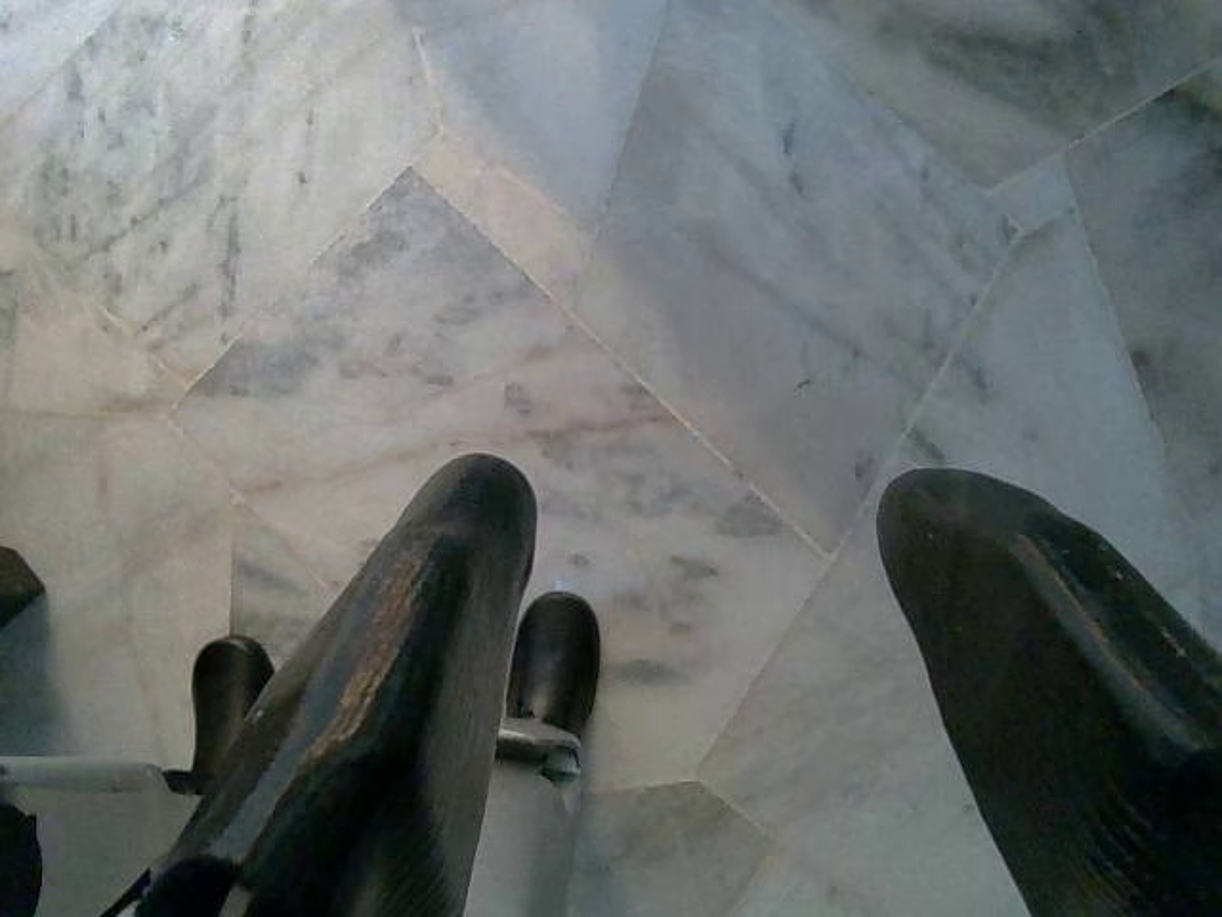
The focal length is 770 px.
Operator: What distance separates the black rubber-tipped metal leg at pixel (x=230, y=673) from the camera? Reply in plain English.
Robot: Approximately 63.6 centimetres.
